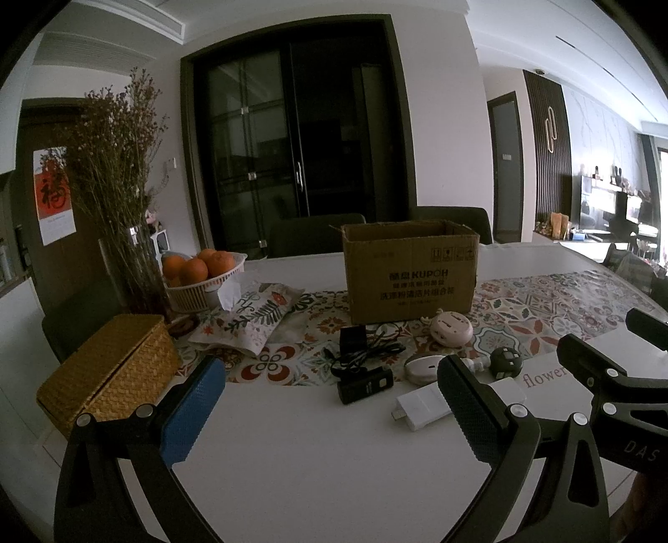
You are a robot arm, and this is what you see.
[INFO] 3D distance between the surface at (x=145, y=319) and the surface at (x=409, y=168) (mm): 1567
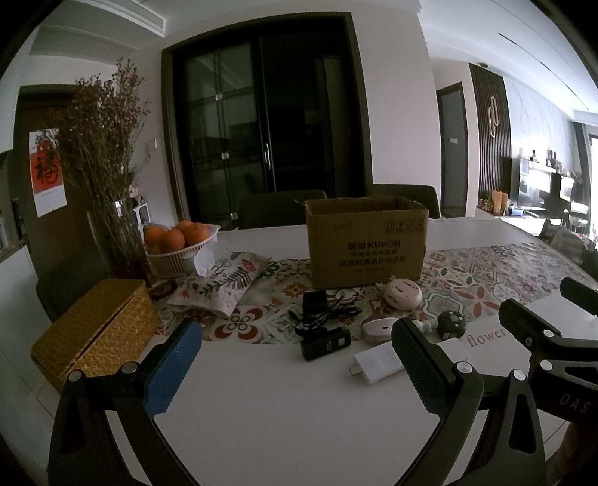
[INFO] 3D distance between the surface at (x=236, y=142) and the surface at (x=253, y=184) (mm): 364
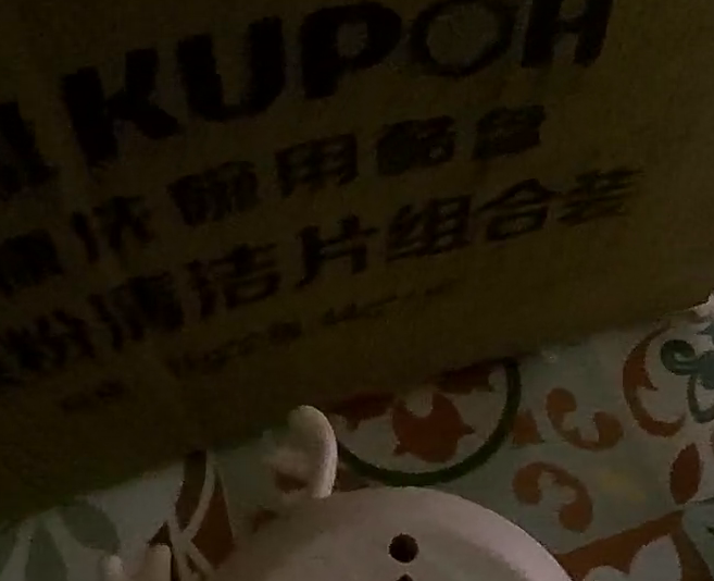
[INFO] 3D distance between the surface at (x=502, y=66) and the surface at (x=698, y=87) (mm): 33
